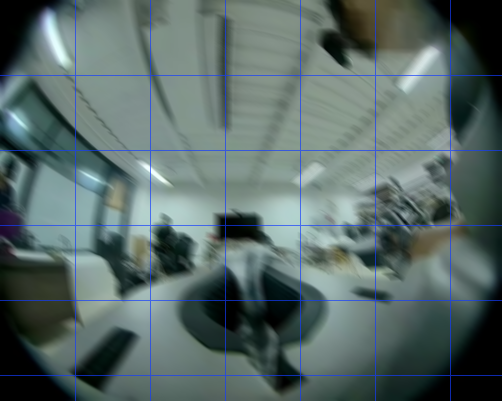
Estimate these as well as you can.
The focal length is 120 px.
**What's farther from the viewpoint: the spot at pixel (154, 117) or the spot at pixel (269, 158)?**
spot at pixel (269, 158)

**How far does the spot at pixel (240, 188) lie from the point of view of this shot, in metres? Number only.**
4.06

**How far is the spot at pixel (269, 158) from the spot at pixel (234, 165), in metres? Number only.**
1.02

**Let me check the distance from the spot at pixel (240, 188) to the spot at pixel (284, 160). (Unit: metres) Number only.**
1.77

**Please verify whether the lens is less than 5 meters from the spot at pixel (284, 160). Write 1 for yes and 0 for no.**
1

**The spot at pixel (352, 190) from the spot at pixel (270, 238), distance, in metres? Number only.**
5.26

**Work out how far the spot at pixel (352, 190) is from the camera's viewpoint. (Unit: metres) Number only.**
5.06

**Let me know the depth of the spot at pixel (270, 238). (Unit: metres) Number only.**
3.74

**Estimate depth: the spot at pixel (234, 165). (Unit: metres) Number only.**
3.16

